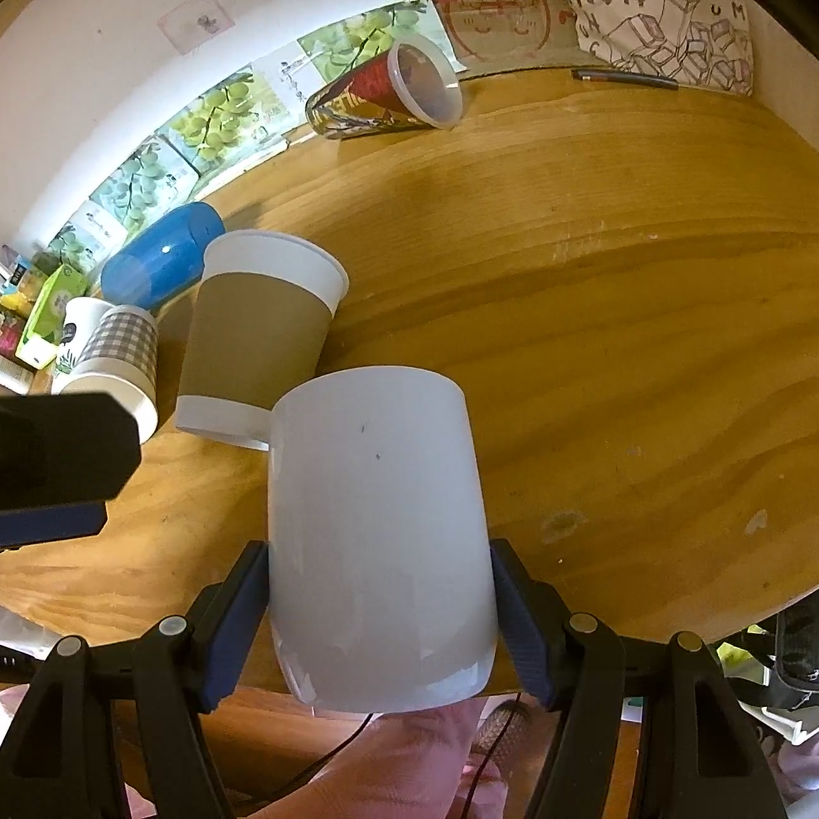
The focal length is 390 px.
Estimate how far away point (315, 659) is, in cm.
8.2
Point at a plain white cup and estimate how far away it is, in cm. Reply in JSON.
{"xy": [378, 555], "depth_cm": 8.5}
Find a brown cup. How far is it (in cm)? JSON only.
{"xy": [270, 294], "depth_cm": 13.5}
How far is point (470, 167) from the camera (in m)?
0.195
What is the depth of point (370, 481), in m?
0.090
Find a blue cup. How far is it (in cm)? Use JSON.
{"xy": [161, 263], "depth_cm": 23.1}
